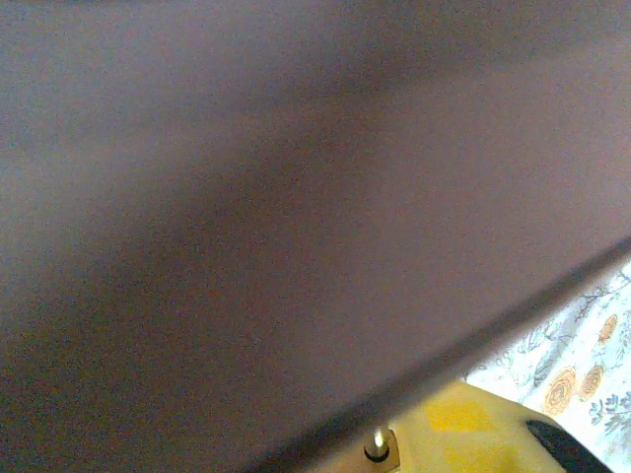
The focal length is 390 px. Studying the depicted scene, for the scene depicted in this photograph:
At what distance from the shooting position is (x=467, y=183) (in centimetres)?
13.9

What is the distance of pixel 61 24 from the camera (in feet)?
0.244

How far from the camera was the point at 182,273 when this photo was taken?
0.318 feet

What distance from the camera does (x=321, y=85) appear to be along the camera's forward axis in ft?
0.338

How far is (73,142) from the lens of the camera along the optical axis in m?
0.079

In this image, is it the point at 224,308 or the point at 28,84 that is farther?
the point at 224,308

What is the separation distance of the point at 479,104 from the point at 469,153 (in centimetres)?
1.7

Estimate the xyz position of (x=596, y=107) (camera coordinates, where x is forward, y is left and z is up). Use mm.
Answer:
(172, -126, 59)

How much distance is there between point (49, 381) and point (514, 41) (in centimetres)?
17.5

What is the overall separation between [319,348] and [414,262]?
0.044 m

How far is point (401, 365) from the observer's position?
146mm

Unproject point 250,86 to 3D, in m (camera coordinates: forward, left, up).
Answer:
(0.094, 0.017, 0.037)

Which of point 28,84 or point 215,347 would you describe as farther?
point 215,347

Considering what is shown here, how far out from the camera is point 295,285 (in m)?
0.114

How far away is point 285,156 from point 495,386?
0.161m

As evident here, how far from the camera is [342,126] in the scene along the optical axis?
0.356ft

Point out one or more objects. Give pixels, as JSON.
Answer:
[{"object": "small silvery stub", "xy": [378, 448]}]

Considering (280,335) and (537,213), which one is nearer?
(280,335)
